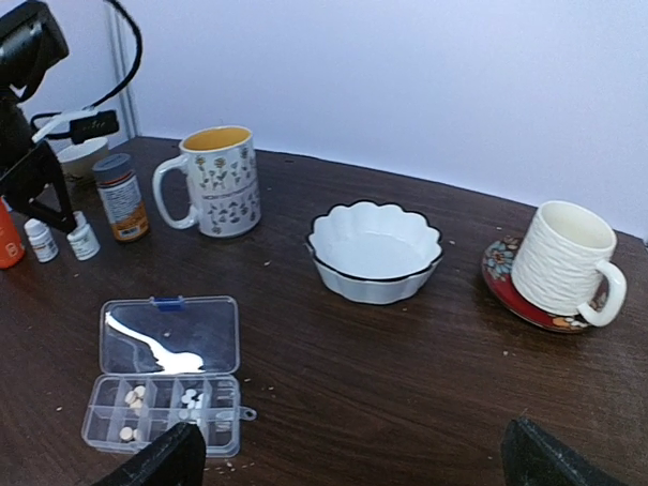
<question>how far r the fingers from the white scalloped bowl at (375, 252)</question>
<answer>12.7 in.</answer>
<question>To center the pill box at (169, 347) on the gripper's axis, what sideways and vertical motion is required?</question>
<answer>6.0 in left / 3.7 in down.</answer>
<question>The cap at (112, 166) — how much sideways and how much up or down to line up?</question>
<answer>11.1 in left / 1.5 in up.</answer>
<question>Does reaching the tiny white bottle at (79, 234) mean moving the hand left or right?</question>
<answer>Left.</answer>
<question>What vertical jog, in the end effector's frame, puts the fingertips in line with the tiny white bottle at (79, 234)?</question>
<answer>1.0 in down.</answer>
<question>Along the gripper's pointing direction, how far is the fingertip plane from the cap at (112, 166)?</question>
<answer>12.2 in.</answer>
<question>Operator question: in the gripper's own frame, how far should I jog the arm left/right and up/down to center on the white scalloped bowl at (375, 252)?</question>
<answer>1.1 in right / 2.9 in down.</answer>
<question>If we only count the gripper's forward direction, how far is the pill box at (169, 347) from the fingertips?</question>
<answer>6.2 in.</answer>
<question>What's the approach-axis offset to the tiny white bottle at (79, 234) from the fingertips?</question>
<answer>9.8 in.</answer>
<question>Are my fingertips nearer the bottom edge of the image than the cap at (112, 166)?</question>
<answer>Yes.</answer>
